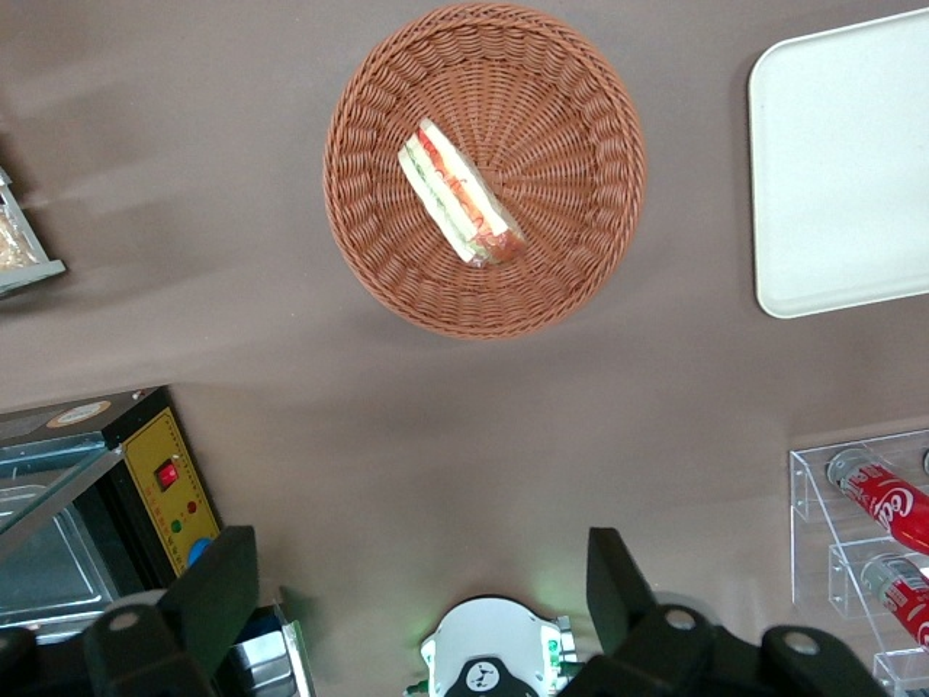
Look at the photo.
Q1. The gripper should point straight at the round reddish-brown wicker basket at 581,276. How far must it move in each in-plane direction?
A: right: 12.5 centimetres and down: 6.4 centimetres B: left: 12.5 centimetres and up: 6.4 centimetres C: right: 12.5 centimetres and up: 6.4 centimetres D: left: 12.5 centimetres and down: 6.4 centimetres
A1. C

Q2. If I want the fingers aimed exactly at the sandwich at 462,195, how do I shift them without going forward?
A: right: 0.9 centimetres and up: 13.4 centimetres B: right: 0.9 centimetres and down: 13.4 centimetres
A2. A

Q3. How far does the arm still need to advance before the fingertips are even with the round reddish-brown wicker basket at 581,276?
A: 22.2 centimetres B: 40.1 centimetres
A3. B

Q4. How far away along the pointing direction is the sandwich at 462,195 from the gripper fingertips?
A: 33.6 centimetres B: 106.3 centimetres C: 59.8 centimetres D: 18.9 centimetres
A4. A

